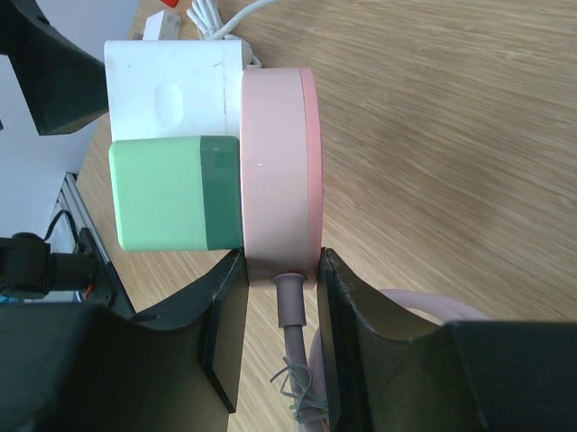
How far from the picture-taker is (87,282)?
57.5 cm

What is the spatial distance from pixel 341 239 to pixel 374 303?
203mm

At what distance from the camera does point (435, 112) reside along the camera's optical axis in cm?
24.7

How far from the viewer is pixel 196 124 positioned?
142 millimetres

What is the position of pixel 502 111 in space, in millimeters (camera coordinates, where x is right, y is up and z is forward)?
(133, 65, 219)

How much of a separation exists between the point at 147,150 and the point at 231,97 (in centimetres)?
4.3

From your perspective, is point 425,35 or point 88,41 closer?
point 425,35

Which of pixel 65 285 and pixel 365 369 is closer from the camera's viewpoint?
pixel 365 369

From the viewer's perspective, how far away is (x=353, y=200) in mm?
282

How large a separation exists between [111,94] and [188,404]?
12.5 cm

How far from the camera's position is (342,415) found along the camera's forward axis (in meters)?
0.083

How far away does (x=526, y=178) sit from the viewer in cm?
20.5

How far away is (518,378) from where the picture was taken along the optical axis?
3.1 cm

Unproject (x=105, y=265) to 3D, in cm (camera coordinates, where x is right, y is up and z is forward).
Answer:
(-29.8, -8.2, 56.9)

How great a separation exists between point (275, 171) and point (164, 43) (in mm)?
76

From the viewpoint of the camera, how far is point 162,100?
0.464ft

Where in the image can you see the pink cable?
(293, 342)

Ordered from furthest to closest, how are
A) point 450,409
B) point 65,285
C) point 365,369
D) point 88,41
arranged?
1. point 88,41
2. point 65,285
3. point 365,369
4. point 450,409

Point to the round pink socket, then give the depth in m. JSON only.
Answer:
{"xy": [276, 163], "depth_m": 0.118}
